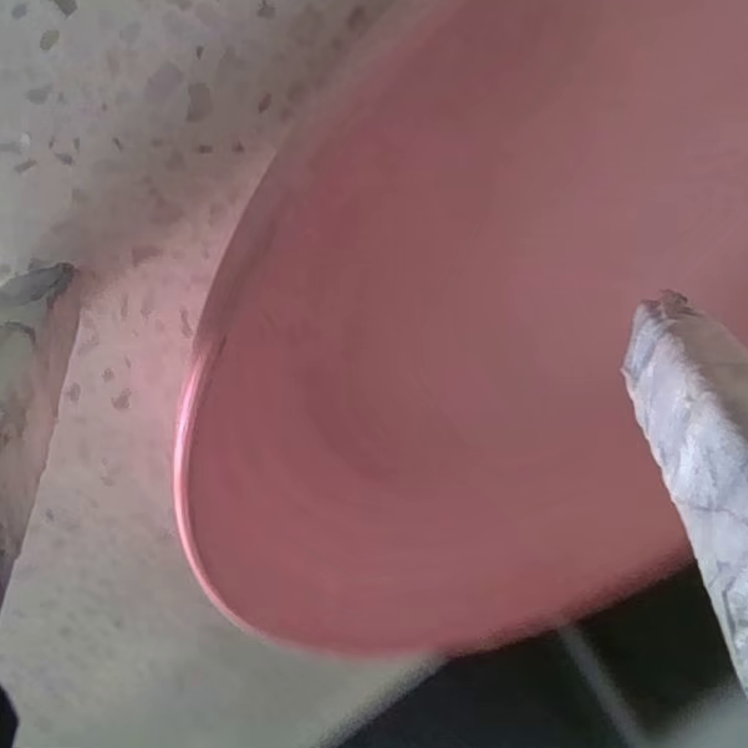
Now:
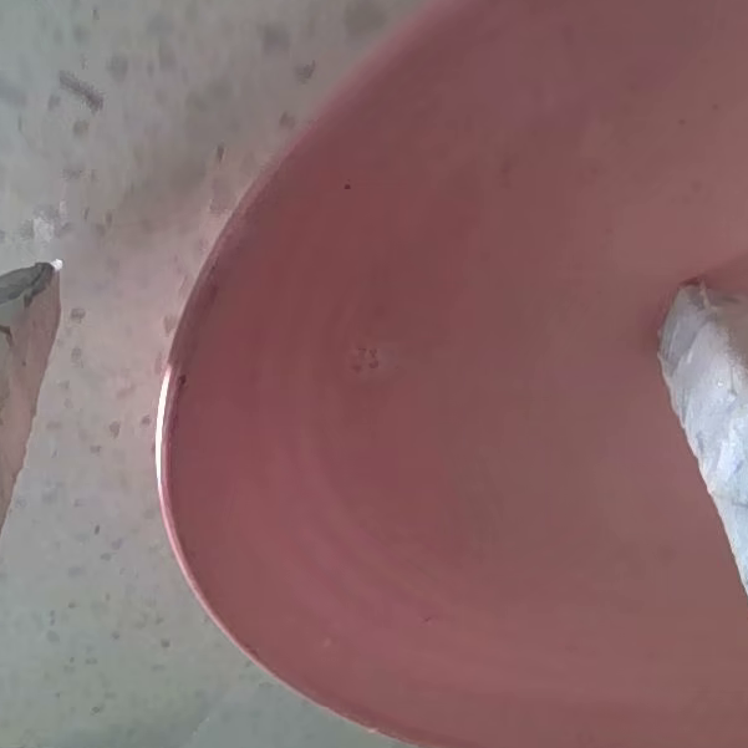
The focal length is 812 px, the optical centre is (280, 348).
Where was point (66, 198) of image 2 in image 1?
[30, 127]
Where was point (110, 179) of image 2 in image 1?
[80, 98]
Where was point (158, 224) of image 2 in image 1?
[133, 144]
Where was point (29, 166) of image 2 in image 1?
out of view
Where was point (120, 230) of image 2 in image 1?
[90, 157]
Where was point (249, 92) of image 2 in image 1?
out of view
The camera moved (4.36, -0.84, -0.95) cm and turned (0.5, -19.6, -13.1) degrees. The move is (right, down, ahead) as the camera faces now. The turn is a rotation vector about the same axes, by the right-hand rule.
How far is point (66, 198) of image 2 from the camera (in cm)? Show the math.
Match in image 1: (30, 127)
Lens distortion: small
Corrected for the turn = (30, 127) rotated by (-0.5, 19.6, 13.1) degrees = (366, 124)
Disparity in x = 366 - 66 = 300 px
Pixels from centre = 366 - 280 = 86 px
Depth = (focal length * move right - pixels from centre * move ahead) / disparity = (812 * 4.36 - 86 * (-0.95)) / 300 = (3540.32 - (-81.7)) / 300 = 3622.02 / 300 = 12.1 cm
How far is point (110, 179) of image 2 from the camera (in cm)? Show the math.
Match in image 1: (80, 98)
Lens distortion: small
Corrected for the turn = (80, 98) rotated by (-0.5, 19.6, 13.1) degrees = (420, 102)
Disparity in x = 420 - 110 = 310 px
Pixels from centre = 420 - 280 = 140 px
Depth = (focal length * move right - pixels from centre * move ahead) / disparity = (812 * 4.36 - 140 * (-0.95)) / 310 = (3540.32 - (-133)) / 310 = 3673.32 / 310 = 11.8 cm
